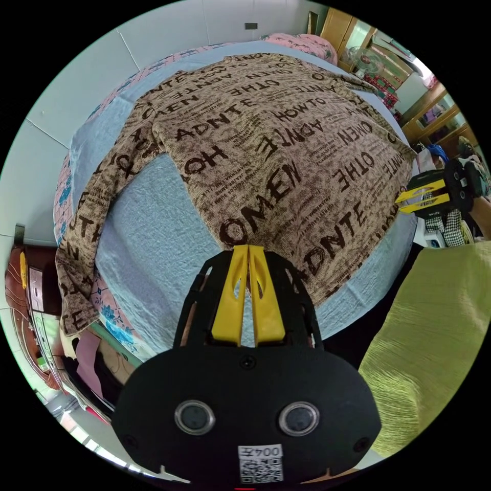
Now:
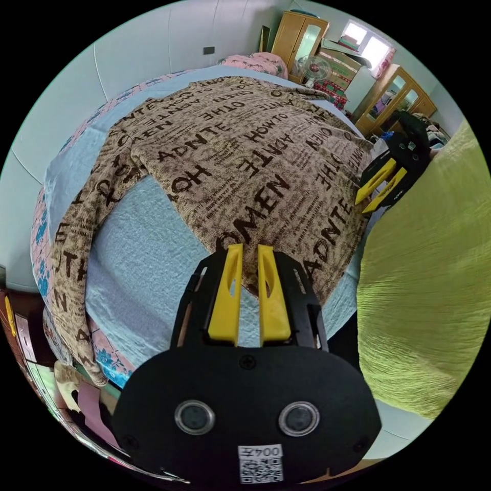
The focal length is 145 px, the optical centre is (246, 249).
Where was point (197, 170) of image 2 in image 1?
[214, 151]
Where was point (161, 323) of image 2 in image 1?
[159, 292]
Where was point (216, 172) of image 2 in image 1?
[233, 155]
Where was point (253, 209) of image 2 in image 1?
[264, 198]
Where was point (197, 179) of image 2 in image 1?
[212, 161]
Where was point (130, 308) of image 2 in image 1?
[136, 274]
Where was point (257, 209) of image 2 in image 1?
[267, 198]
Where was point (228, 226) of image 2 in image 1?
[235, 213]
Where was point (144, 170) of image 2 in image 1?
[162, 147]
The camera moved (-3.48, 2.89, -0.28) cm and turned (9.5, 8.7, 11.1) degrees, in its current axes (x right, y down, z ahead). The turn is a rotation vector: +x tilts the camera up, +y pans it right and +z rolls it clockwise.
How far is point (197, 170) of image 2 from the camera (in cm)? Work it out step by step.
In image 1: (214, 151)
Lens distortion: too large to triangulate
Depth by eye ≈ 26.2 cm
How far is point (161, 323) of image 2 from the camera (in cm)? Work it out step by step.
In image 1: (159, 292)
Lens distortion: too large to triangulate
Depth by eye ≈ 20.1 cm
